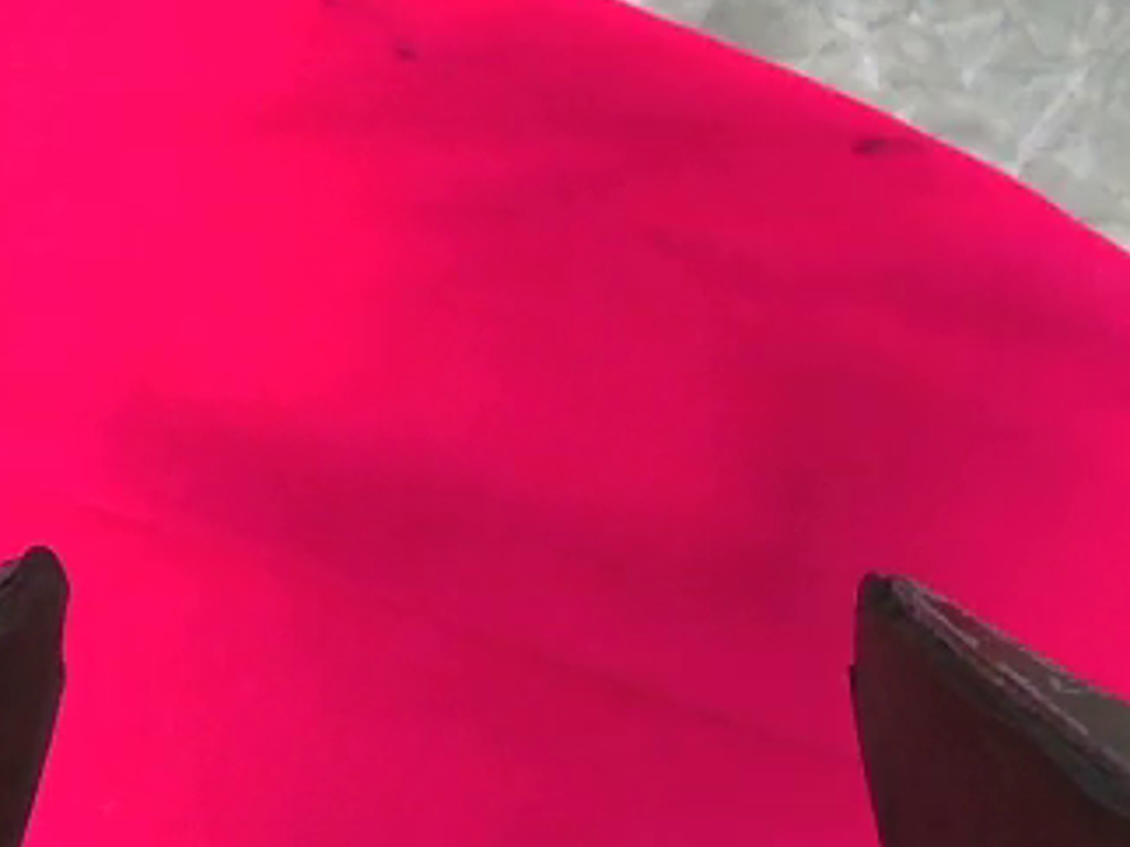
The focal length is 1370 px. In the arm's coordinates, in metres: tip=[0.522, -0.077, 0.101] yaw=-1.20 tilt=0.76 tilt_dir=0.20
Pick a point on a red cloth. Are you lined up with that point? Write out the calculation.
Red cloth: pixel (463, 358)
Going straight down, the gripper lands at: (403, 479)
Gap right in the picture ≈ 0.010 m
Gap up in the picture ≈ 0.020 m
Picture right, in the arm's axes = (cos(yaw), sin(yaw)) = (cos(-1.20), sin(-1.20)) = (0.362, -0.932)
Picture up, in the arm's axes = (-sin(yaw), cos(yaw)) = (0.932, 0.362)
Move = gap right × picture right + gap up × picture up = 0.010 × (0.362, -0.932) + 0.020 × (0.932, 0.362) = (0.022, -0.002) m
New position = tip + move = (0.522, -0.077) + (0.022, -0.002) = (0.544, -0.079) m
Distance to move = √(0.022² + (-0.002)²) = 0.022 m
Lined up (within 0.02 m)? 0.022 ≥ 0.02, so no
